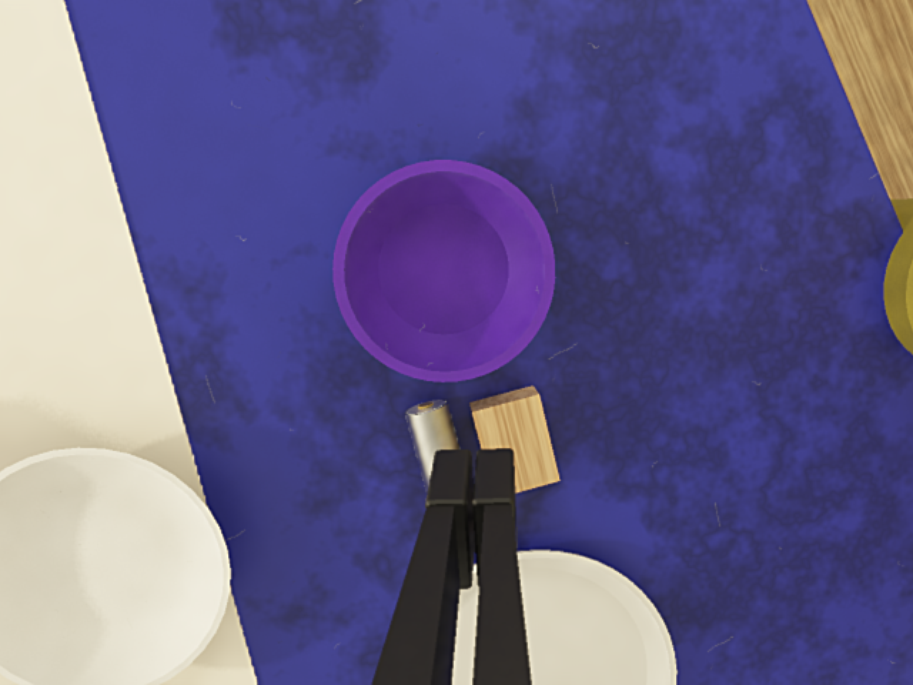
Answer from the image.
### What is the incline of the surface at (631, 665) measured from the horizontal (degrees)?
0

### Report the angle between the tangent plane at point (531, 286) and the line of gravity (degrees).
29

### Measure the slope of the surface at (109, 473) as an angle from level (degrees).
37

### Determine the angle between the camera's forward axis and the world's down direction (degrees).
10

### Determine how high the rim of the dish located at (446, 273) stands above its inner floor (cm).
2.3

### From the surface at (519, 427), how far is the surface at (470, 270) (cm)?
7.8

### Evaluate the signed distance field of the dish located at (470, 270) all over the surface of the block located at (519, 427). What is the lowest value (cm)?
1.7

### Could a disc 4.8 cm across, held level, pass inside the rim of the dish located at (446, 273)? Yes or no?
yes

